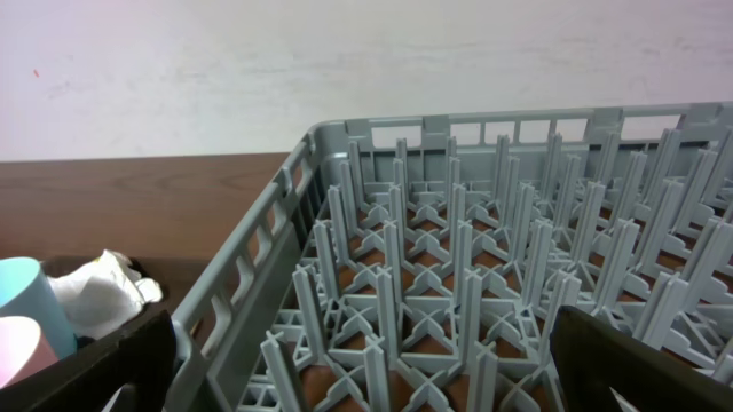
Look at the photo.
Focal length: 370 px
<question>From the camera's view, if a tape measure were pulled out from the light-blue cup at [29, 301] to reach the gripper, which way would it extend, left or right?</question>
<answer>right</answer>
<question>If the arm reached for the image centre instead of the small pink-inside bowl at [26, 353], which way would it be off from the small pink-inside bowl at [26, 353], left or right?</question>
<answer>right</answer>
